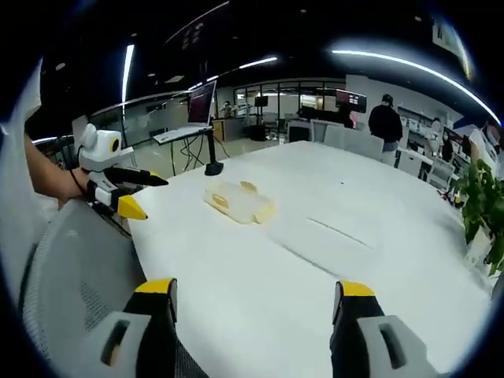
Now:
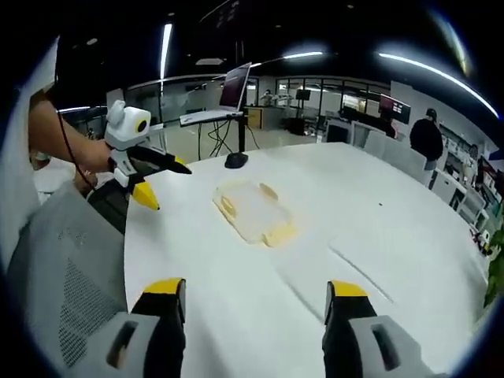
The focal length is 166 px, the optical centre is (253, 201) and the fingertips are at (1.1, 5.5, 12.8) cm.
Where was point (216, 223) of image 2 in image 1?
[210, 215]
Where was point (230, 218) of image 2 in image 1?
[223, 209]
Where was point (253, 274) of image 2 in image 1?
[252, 243]
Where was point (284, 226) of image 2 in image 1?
[267, 209]
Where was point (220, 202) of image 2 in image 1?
[211, 200]
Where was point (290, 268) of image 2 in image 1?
[279, 234]
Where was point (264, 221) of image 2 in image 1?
[251, 207]
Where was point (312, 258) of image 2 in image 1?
[294, 226]
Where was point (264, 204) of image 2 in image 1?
[248, 196]
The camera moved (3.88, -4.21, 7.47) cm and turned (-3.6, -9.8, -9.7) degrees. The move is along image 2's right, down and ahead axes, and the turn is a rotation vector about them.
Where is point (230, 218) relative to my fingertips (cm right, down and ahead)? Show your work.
Match in image 1: (223, 209)
Lens distortion: small
Corrected for the turn = (223, 209) rotated by (3.6, 9.8, 9.7) degrees = (252, 196)
Parallax in x = 252 − 230 = 22 px
Pixels from centre = 252 − 253 = -1 px
Depth = (focal length × move right − pixels from centre × move ahead) ÷ parallax = (166 × 3.88 − (-1) × 7.47) ÷ 22 = (644.08 − (-7.47)) ÷ 22 = 651.55 ÷ 22 = 29.6 cm
Right of the camera = (x − centre x) × depth ÷ focal length = (230 − 253) × 29.6 ÷ 166 = -4.1 cm
Down from the camera = (y − centre y) × depth ÷ focal length = (218 − 201) × 29.6 ÷ 166 = 3.0 cm
Offset = (right, down, depth) − fingertips = (-4.1, 3.0, 29.6) − (1.1, 5.5, 12.8) = (-5.2, -2.5, 16.8) cm
If I closed now, would that point be between the fingertips? no
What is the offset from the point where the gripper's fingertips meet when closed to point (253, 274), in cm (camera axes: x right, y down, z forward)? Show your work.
Match in image 1: (252, 243)
Lens distortion: too large to triangulate
Estimated depth ≈ 21.8 cm
Right of the camera ≈ 0.1 cm
Down from the camera ≈ 10.3 cm
Offset = (right, down, depth) − fingertips = (0.1, 10.3, 21.8) − (1.1, 5.5, 12.8) = (-1.0, 4.8, 9.0) cm
If I closed now, would that point be between the fingertips? no
